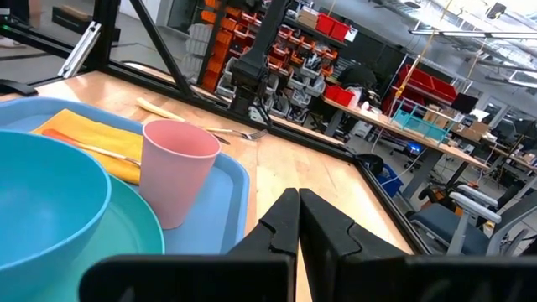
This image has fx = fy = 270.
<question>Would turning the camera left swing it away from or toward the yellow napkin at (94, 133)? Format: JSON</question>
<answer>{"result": "toward"}</answer>
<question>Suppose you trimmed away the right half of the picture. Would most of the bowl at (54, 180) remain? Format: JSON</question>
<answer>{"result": "yes"}</answer>
